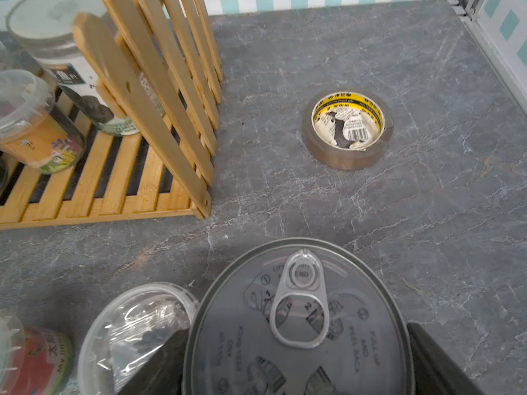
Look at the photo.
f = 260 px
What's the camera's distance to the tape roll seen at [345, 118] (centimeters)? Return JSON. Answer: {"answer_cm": 29.8}
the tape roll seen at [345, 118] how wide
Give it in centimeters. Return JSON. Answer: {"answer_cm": 9.8}
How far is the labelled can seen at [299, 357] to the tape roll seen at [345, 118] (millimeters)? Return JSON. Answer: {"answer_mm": 258}
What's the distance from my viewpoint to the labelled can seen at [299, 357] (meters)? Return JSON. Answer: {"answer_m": 0.088}
